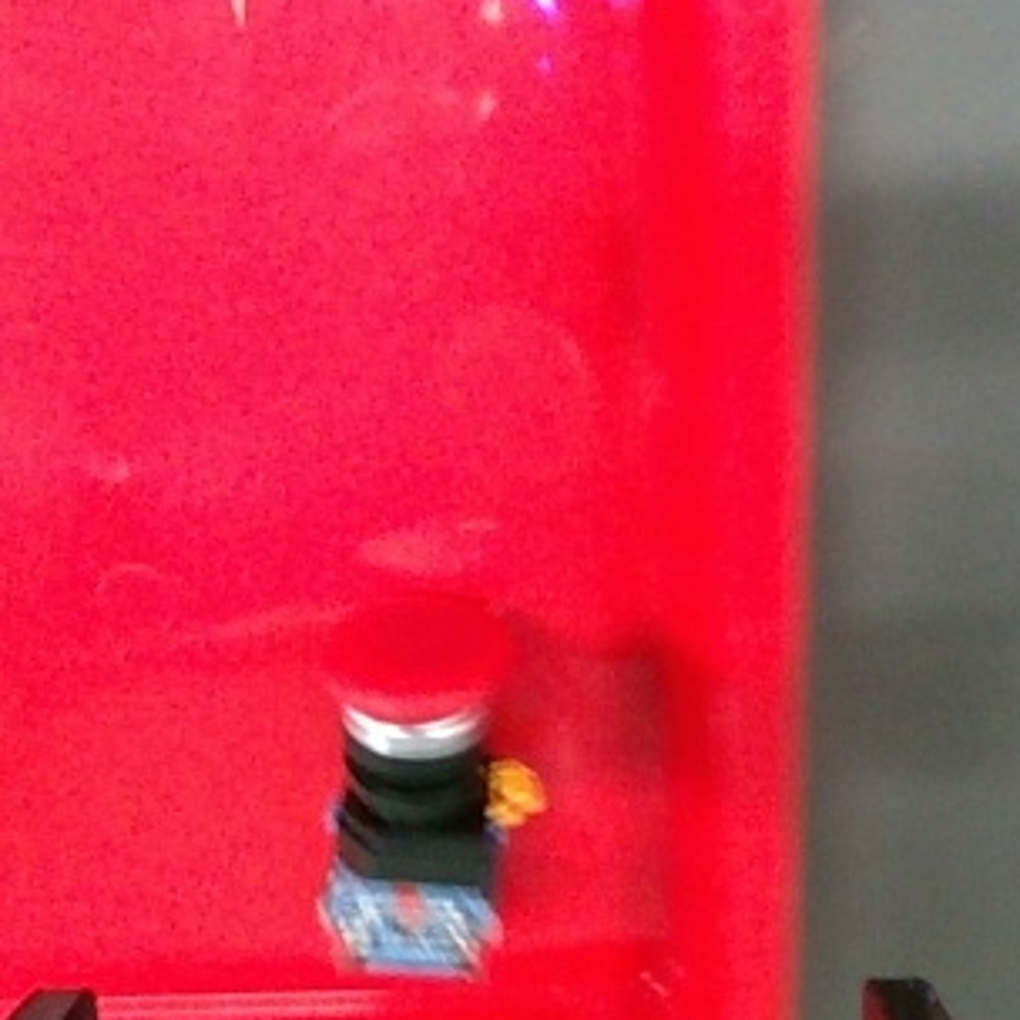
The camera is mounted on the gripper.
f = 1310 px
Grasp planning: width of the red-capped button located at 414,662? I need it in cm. 2.5 cm or so.
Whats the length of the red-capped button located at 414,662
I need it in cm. I'd put the red-capped button located at 414,662 at 3.7 cm.
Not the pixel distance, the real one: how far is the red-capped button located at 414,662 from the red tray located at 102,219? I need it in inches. ~4.0 in
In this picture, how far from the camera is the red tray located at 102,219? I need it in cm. Close to 23.2 cm.
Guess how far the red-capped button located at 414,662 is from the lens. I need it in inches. Maybe 10.5 in.
